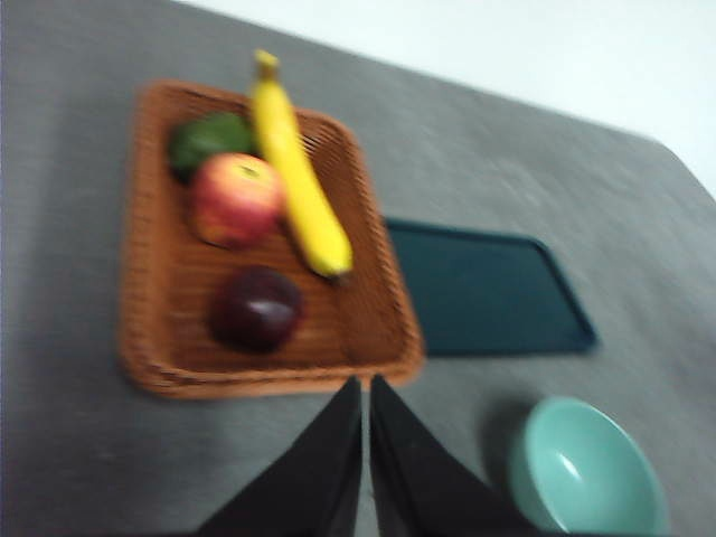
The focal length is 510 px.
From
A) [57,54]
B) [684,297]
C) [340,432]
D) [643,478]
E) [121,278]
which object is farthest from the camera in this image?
[684,297]

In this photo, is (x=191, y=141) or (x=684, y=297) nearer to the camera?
(x=191, y=141)

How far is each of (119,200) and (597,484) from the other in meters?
0.449

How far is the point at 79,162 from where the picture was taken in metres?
0.414

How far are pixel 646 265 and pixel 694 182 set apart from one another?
1.466 ft

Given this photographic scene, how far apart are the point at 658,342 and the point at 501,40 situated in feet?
1.668

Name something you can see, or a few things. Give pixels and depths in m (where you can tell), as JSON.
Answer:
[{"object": "plum", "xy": [258, 310], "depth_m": 0.322}, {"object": "red-yellow fruit", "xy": [233, 200], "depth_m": 0.366}, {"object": "brown wicker basket", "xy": [158, 337]}, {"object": "green fruit", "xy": [207, 139], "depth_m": 0.407}, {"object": "banana", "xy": [297, 185], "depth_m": 0.428}]

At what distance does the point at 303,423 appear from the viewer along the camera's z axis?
1.174ft

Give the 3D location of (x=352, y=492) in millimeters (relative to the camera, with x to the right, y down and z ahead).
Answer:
(-3, 46, 104)

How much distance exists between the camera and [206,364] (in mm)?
345

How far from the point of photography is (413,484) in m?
0.077

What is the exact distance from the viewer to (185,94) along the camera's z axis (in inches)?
17.17

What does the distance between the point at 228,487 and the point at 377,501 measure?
0.752 ft

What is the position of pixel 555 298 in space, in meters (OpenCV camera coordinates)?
(0.213, 0.033, 0.575)

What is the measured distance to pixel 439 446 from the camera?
0.289 ft

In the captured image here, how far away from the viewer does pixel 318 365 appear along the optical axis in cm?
38.2

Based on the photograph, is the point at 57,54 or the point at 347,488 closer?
the point at 347,488

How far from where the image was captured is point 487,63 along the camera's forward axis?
834 millimetres
